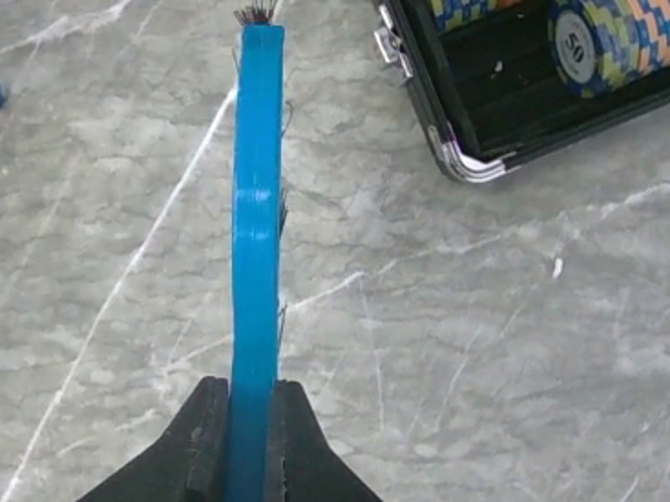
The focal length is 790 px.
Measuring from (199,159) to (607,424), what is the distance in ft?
0.682

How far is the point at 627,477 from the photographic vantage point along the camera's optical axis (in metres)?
0.348

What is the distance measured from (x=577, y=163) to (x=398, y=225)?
7.9 centimetres

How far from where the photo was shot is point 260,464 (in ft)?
0.318

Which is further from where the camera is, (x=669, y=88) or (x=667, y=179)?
(x=667, y=179)

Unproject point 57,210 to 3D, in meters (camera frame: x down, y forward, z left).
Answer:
(-0.017, 0.328, 0.117)

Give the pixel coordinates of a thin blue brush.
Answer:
(256,172)

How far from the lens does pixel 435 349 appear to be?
1.115ft

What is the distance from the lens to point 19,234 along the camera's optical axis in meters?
0.327

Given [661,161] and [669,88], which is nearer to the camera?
[669,88]

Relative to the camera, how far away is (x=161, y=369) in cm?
33.2

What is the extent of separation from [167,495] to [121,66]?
272mm

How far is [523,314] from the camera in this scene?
1.122 feet

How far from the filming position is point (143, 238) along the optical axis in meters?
0.330

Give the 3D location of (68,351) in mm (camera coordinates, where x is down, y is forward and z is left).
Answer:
(43, 330, 114)

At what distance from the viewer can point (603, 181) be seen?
13.48 inches

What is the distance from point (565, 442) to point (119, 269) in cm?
20.5
